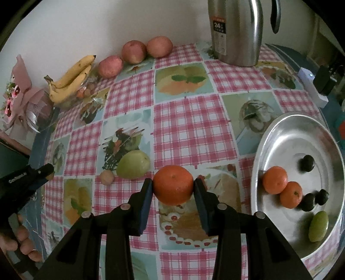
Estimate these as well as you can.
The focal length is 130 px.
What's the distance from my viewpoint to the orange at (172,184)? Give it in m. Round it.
0.11 m
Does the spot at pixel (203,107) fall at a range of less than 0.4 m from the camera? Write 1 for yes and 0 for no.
1
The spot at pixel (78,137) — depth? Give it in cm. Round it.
26 cm
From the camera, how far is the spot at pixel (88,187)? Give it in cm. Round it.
21 cm
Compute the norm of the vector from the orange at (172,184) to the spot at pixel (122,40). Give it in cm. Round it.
42 cm
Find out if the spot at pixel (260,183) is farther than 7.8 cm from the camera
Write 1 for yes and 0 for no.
1
